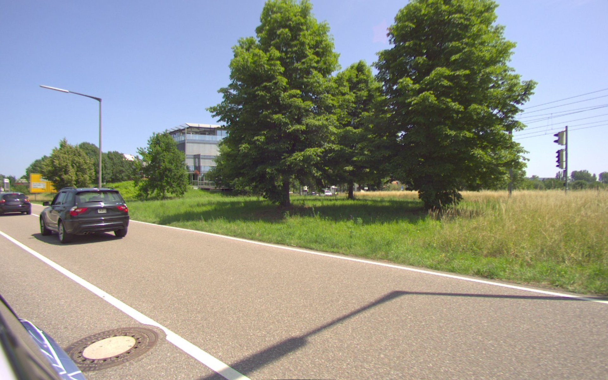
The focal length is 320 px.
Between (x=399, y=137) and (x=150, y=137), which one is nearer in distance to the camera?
(x=399, y=137)

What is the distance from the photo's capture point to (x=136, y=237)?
9471 mm

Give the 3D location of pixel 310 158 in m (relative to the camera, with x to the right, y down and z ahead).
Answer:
(0.50, -1.26, 13.53)

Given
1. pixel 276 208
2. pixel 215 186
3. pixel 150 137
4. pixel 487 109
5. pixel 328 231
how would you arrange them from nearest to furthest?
pixel 328 231
pixel 487 109
pixel 276 208
pixel 150 137
pixel 215 186

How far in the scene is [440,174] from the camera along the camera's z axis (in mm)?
13866

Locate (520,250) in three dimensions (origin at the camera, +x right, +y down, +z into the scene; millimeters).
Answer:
(4695, 1271, 6720)

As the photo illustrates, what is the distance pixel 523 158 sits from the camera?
12866 mm

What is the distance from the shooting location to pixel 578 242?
6.49 m

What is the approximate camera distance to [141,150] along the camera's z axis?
46431 millimetres

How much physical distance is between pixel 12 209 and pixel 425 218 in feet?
79.5

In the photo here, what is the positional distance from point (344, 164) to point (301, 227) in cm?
538

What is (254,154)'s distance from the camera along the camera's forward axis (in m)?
14.0

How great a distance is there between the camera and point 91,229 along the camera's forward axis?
324 inches

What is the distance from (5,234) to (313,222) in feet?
39.8

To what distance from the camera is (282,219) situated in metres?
14.5

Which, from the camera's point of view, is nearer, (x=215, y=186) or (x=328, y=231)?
(x=328, y=231)

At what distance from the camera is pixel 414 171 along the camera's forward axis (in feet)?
51.0

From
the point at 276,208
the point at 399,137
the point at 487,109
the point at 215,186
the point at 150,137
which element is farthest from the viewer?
the point at 215,186

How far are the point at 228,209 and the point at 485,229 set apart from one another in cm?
1444

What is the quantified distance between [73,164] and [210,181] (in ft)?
72.4

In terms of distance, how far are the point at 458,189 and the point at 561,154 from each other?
32.1 ft

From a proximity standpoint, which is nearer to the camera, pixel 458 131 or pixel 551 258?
pixel 551 258

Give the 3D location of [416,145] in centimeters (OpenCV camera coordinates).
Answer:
(522, -187, 1400)
